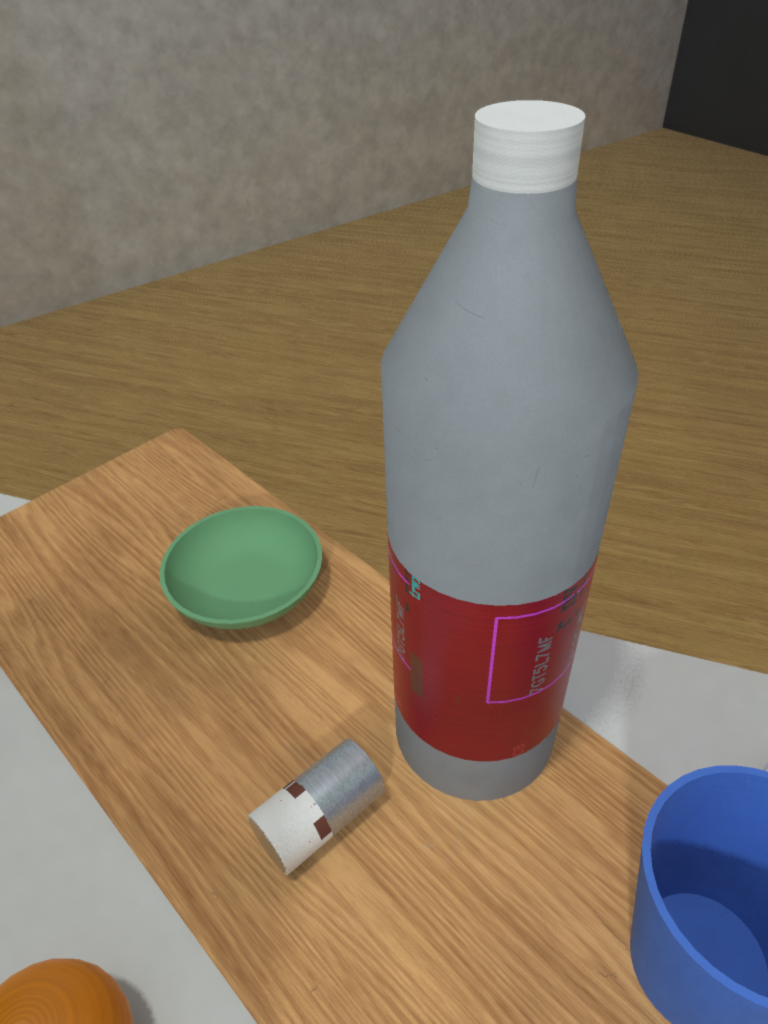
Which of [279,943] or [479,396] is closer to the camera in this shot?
[479,396]

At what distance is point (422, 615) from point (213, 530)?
0.253 m

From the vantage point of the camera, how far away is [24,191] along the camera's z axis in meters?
2.174

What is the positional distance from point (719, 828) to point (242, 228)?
2666mm

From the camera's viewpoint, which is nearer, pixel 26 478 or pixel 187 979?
pixel 187 979

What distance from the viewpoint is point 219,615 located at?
473 mm

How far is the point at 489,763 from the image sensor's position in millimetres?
357

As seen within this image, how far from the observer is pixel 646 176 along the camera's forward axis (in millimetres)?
3137

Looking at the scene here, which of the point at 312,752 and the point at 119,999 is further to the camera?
the point at 312,752

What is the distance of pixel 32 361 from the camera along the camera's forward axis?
2.178 m

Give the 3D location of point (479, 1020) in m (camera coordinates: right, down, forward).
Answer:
(0.040, 0.214, 0.312)

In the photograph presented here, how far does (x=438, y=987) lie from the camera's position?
0.322 m

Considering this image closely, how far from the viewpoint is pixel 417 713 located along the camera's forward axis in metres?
0.353

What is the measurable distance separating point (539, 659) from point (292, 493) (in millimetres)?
1427

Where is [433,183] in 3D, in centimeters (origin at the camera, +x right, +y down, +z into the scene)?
(20.1, -133.4, 301.1)

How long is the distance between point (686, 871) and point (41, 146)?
2.448 metres

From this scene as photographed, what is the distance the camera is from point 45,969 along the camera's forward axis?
287 mm
